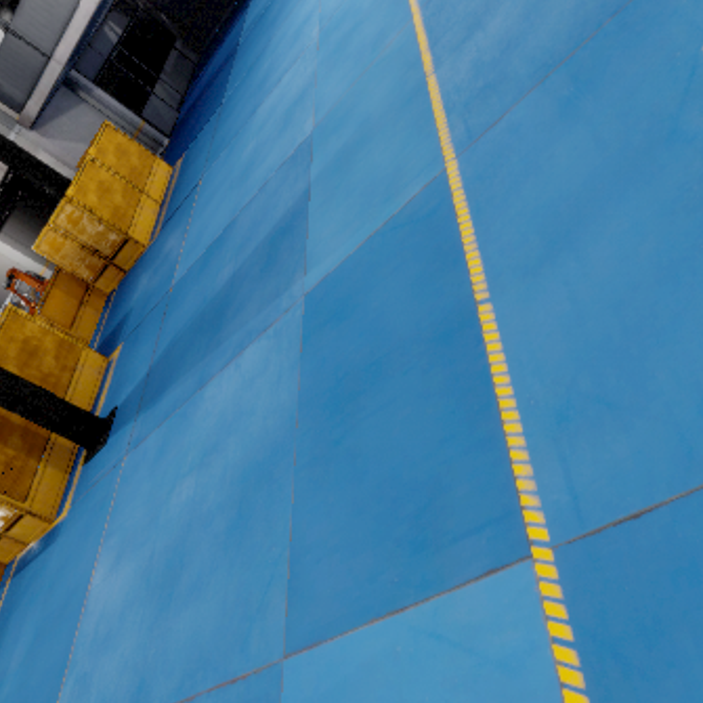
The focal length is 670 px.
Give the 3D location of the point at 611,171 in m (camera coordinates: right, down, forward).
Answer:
(1.64, -1.15, 4.72)

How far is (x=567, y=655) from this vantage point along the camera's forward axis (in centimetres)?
314

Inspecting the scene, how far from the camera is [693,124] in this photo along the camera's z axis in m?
4.39

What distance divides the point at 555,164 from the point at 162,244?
11.4m

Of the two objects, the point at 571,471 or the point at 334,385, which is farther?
the point at 334,385

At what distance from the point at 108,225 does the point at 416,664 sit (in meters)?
14.6

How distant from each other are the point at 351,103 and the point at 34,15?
11854 millimetres

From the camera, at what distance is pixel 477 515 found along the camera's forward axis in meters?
3.97

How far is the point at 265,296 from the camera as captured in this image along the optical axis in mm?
8325

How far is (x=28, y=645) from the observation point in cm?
850

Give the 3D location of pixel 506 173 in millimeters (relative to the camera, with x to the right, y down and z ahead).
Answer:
(1180, -1396, 5649)

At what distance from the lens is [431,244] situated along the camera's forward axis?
5.95 m

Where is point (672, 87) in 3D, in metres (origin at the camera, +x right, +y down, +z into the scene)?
(1.99, -1.66, 4.71)

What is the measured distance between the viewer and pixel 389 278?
6.20 metres

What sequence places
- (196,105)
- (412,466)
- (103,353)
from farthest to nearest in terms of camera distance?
(196,105) > (103,353) > (412,466)

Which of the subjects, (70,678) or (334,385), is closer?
(334,385)

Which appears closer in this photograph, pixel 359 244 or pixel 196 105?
pixel 359 244

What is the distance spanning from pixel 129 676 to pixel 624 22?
22.7ft

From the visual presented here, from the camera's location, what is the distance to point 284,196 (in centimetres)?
980

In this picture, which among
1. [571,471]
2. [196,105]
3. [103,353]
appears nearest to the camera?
[571,471]

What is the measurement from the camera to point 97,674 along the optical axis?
21.3 feet

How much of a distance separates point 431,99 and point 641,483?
17.6 feet

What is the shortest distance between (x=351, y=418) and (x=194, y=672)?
2445mm
